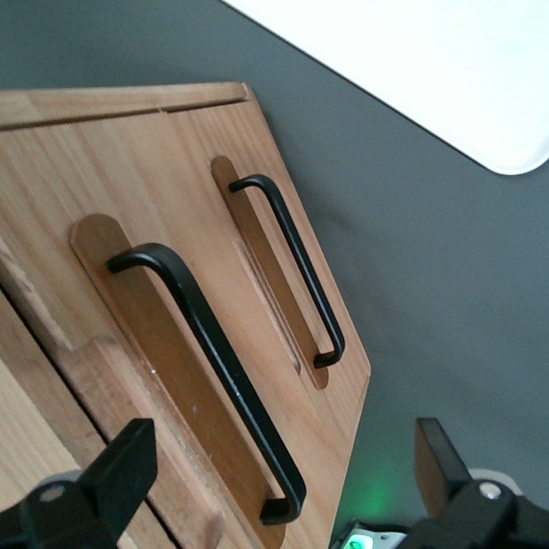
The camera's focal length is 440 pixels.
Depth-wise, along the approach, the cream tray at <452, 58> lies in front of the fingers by 0.239 m.
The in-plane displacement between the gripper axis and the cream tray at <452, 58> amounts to 0.128 m right and 0.205 m up.
